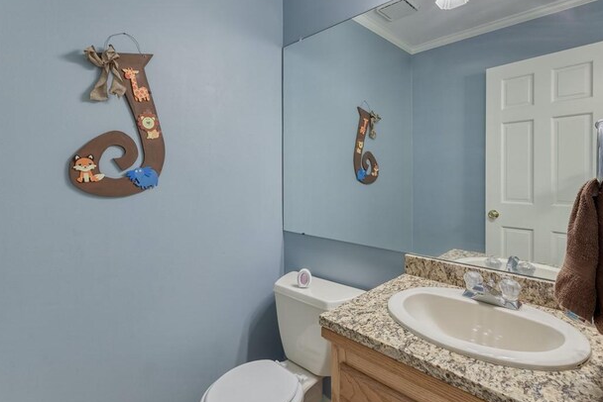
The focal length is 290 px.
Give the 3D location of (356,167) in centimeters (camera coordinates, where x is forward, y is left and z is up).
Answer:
(148, -28, 17)

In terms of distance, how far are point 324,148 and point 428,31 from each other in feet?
2.32

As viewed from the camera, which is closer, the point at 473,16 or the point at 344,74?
the point at 473,16

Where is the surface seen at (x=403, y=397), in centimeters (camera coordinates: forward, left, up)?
(69, -24, -47)

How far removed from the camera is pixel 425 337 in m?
0.71

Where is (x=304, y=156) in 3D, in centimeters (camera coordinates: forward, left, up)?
(165, -2, 25)

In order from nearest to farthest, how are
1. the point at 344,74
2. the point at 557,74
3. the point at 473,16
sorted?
the point at 557,74, the point at 473,16, the point at 344,74

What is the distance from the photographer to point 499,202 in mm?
998

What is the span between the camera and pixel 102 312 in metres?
1.12

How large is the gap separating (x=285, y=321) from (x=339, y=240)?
481mm

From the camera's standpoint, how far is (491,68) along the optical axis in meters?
1.00

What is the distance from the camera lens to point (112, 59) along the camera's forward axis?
106 centimetres

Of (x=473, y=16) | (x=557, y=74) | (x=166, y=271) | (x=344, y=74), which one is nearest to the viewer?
(x=557, y=74)

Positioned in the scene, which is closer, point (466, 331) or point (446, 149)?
point (466, 331)

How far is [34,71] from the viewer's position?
0.97 metres

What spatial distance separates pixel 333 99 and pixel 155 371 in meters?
1.54

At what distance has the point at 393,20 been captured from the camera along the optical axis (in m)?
1.24

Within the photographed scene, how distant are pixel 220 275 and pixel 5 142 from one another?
928mm

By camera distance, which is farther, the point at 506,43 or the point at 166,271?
the point at 166,271

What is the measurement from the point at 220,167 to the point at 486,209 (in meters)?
1.14

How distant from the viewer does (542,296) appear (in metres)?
0.88

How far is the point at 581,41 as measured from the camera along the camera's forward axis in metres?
0.84

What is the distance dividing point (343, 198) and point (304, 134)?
1.42 feet
